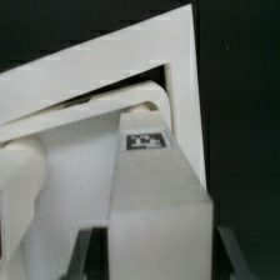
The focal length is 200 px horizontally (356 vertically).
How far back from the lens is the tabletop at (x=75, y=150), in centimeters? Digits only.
18.1
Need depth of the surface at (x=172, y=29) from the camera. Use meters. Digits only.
0.150
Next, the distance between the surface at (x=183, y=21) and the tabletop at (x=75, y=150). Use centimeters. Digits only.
11.2
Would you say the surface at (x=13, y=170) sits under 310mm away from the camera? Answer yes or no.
yes
